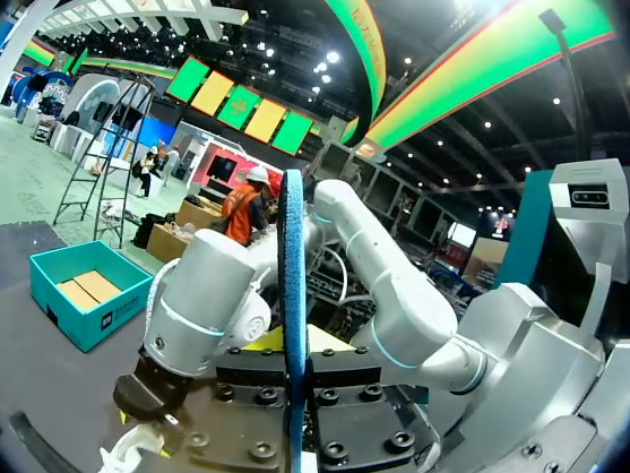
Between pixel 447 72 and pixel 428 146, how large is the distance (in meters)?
3.362

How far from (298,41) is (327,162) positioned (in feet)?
14.083

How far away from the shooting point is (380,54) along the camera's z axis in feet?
11.863

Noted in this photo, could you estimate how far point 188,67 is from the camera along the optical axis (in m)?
5.601

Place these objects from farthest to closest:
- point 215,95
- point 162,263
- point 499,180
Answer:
point 215,95 → point 499,180 → point 162,263

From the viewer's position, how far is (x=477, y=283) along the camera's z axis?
578.5 centimetres

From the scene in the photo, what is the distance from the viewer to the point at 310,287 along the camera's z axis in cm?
248.1

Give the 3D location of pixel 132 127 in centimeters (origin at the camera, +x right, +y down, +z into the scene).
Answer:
(-202.3, -123.2, 189.1)

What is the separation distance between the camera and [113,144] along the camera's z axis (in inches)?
73.74

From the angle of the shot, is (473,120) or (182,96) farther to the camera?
(182,96)

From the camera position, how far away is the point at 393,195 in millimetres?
2418

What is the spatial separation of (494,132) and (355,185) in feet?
15.950

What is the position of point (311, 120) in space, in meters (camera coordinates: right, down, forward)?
(-0.089, -3.518, 6.682)

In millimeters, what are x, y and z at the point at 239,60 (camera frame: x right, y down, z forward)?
(-2209, -5238, 5442)

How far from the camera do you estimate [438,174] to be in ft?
22.344

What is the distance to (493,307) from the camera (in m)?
0.400

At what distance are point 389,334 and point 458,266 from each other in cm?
747.5

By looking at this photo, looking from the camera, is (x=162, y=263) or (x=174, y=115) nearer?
(x=162, y=263)

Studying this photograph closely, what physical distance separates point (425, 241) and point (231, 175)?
557.8 centimetres

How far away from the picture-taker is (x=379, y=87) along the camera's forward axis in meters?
4.394

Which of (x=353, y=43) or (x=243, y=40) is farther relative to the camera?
(x=243, y=40)

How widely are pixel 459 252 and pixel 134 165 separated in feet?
29.566

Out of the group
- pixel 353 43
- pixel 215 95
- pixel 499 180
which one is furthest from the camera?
pixel 215 95
